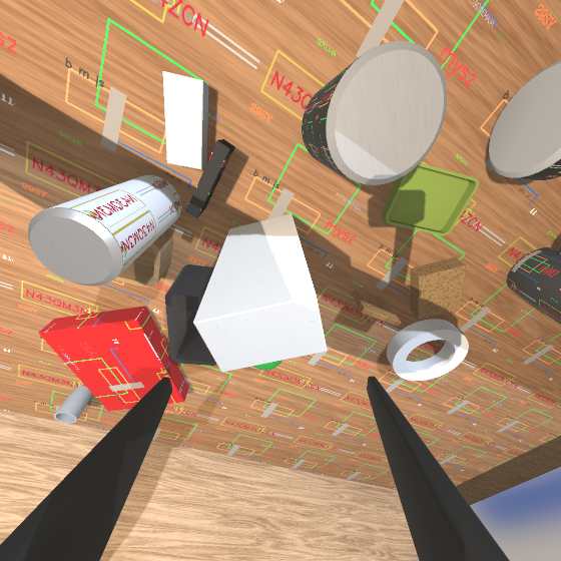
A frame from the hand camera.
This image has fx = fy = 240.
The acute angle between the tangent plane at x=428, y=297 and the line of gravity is 90 degrees.
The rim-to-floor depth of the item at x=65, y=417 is 4.3 centimetres.
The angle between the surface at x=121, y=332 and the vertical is 90 degrees.
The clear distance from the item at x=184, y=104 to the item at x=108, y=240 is 2.1 centimetres.
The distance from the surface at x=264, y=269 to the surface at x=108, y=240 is 9.9 centimetres.
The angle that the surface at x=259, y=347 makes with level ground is 0 degrees.
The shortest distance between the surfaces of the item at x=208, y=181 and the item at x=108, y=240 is 1.4 centimetres.
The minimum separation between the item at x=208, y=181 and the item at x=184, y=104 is 0.4 centimetres.
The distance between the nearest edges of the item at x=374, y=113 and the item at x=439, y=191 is 5.0 centimetres.
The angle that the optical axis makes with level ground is 59 degrees.
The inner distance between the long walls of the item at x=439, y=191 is 5.9 centimetres.
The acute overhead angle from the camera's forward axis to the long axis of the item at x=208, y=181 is 37 degrees.
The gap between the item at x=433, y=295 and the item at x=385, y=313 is 3.1 centimetres.
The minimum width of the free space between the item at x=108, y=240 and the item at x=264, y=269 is 5.5 centimetres.
